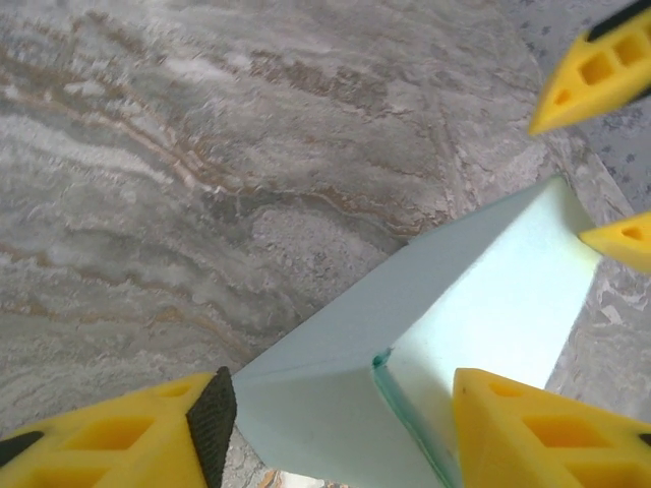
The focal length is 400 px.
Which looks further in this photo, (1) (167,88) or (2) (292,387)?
(1) (167,88)

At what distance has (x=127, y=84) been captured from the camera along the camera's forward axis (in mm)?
199

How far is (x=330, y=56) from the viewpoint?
0.985 feet

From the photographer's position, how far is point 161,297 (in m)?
0.169

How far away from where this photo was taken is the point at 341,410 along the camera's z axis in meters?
0.104

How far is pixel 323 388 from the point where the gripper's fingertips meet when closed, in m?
0.014

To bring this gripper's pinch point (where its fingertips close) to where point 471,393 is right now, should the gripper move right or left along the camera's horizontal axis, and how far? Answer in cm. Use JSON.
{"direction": "right", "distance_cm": 2.7}

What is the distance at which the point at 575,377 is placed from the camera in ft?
1.021

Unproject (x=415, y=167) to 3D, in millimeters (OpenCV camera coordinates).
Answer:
(65, -59, 304)

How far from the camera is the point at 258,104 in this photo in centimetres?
24.2

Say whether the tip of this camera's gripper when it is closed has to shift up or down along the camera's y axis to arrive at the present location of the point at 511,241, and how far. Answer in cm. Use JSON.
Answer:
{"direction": "up", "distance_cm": 3.6}

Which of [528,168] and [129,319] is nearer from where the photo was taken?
[129,319]

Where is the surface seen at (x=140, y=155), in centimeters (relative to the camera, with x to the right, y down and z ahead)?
(-9.0, -4.3, 18.9)

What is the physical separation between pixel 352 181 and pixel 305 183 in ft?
0.121

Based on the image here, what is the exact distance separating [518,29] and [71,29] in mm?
636

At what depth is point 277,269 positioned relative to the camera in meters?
0.205

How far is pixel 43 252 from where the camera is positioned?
15.2 cm

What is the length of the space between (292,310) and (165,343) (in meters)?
0.062

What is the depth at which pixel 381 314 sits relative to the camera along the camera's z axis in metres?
0.126

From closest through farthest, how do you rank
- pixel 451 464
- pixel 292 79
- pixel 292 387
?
pixel 451 464
pixel 292 387
pixel 292 79

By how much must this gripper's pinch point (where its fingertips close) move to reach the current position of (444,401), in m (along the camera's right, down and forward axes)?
(0.025, 0.002, 0.000)

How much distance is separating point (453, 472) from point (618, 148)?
63.8 cm

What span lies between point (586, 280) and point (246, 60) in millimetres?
223

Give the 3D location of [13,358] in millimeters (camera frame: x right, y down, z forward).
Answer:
(-109, 39, 135)

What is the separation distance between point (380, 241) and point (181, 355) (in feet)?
0.452

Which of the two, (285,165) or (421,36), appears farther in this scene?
(421,36)

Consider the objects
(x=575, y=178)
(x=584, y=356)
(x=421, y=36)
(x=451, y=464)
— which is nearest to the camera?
(x=451, y=464)
